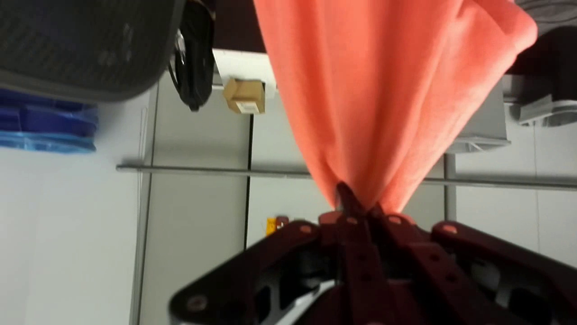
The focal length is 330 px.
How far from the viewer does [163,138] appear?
2.489 metres

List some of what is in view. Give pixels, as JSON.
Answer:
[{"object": "gathered fabric", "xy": [378, 90]}]

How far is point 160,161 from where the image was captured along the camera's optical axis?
8.077ft

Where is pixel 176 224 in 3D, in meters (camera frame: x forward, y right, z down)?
(2.355, -0.806, 0.429)

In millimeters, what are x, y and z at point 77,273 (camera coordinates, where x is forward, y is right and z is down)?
(2238, -1438, 736)

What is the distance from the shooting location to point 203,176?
238.7 centimetres

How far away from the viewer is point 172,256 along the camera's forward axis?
2325mm

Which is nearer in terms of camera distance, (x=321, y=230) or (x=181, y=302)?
(x=181, y=302)

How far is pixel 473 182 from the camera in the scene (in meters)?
2.212

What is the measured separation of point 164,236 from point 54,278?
2.465ft

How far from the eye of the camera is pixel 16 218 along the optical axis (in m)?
2.225

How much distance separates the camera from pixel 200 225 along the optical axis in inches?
92.01

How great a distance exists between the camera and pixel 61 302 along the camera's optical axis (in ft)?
7.263

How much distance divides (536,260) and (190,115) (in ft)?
8.401

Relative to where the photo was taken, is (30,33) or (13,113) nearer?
(30,33)

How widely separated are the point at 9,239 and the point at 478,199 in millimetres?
3161

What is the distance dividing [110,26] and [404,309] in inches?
16.79

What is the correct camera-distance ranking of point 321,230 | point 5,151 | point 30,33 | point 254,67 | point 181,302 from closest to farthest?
point 181,302
point 321,230
point 30,33
point 254,67
point 5,151
